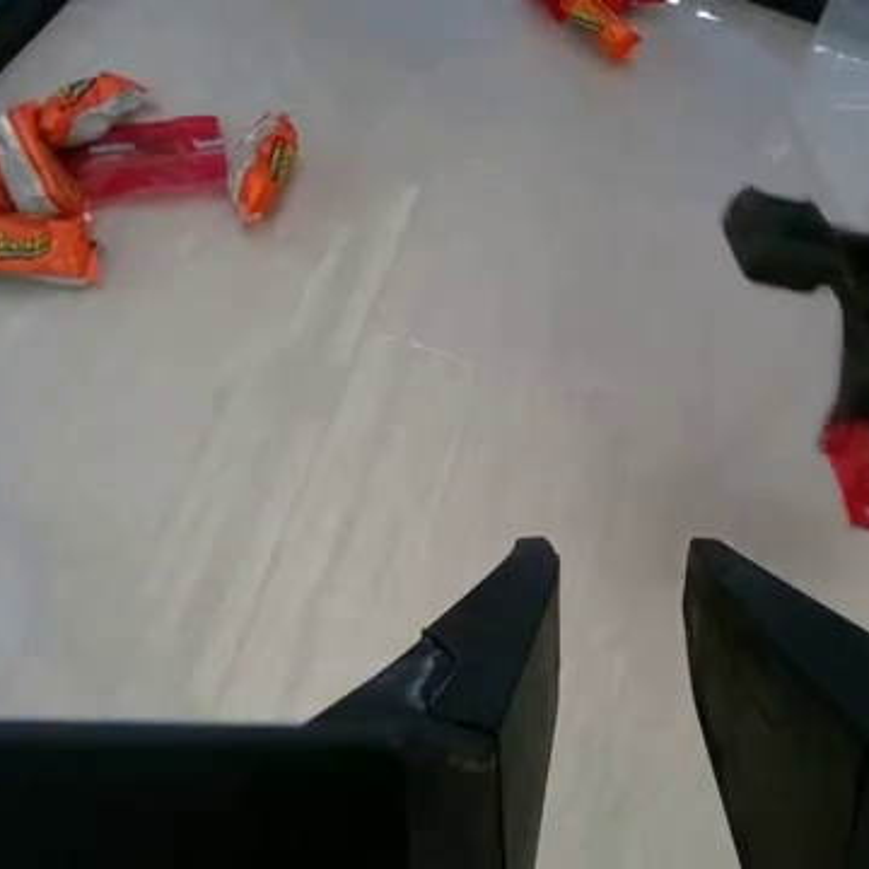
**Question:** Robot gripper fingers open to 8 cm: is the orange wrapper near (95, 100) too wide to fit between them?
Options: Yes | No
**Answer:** No

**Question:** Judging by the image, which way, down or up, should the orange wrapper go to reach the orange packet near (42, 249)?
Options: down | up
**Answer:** down

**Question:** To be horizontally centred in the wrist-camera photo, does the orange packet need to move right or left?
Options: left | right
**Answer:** right

